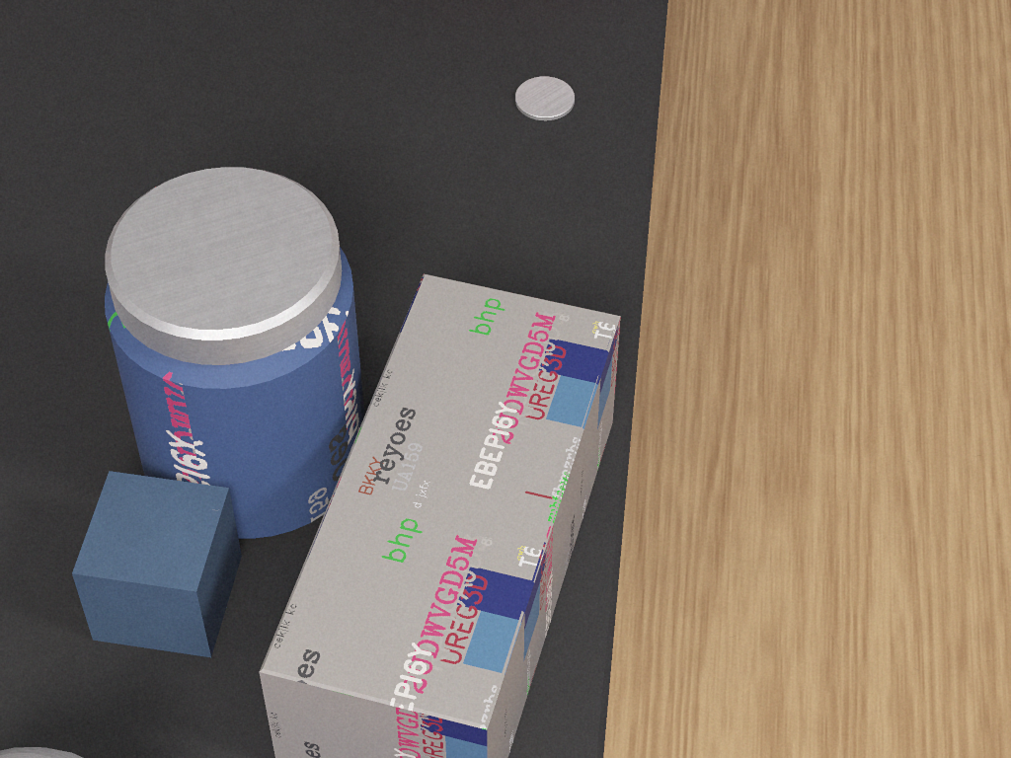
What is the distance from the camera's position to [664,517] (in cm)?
149.2

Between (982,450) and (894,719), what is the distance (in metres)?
0.256

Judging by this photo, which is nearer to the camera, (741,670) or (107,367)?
(107,367)

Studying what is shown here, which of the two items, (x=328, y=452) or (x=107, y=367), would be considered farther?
(x=107, y=367)

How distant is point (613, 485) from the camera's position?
2.074 ft

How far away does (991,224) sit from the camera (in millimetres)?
1683

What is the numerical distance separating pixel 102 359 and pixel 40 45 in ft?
0.537

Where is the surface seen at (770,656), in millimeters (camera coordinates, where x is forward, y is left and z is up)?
(1416, -192, -201)

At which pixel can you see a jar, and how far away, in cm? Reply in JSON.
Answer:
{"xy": [237, 341], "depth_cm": 54.2}

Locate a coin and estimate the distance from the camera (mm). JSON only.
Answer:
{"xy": [544, 98], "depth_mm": 742}

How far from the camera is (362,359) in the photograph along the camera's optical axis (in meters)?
0.664

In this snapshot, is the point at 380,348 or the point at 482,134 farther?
the point at 482,134

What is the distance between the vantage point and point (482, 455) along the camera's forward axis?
57.0 cm

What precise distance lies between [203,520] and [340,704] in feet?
0.269

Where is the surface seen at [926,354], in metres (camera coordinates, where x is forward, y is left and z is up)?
(1.593, -0.343, 0.020)

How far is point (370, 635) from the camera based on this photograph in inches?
20.95

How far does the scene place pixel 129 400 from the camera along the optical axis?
58.5 centimetres

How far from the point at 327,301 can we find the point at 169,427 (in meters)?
0.063

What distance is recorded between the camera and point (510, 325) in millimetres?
601
